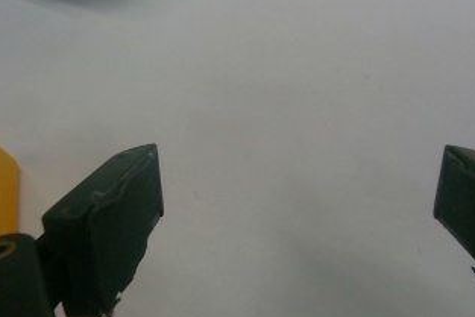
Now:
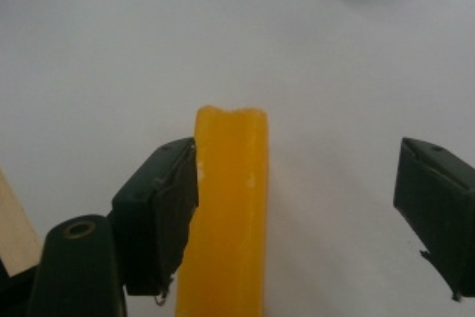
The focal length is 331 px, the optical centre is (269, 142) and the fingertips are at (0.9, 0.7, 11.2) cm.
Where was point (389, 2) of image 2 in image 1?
[138, 2]
